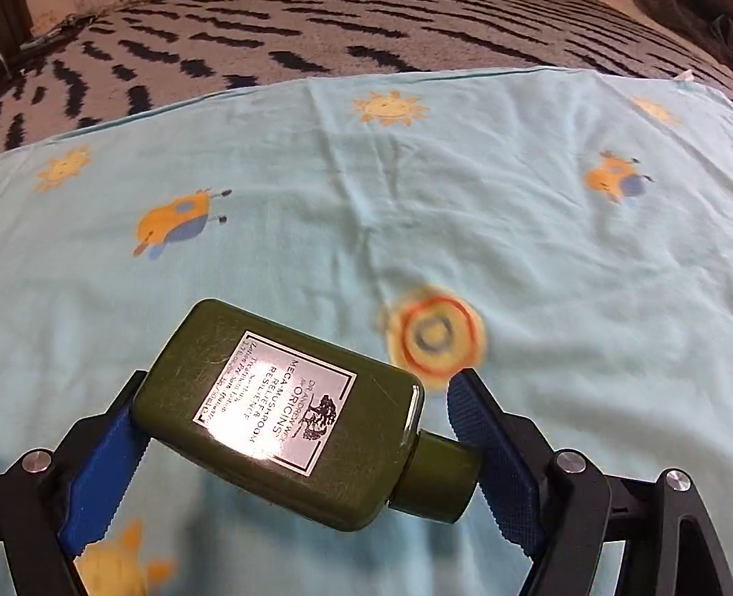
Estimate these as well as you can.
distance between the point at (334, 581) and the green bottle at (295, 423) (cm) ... 7.0
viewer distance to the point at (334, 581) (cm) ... 11.4
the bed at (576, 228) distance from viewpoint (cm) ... 21.3
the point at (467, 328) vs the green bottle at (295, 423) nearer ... green bottle at (295, 423)
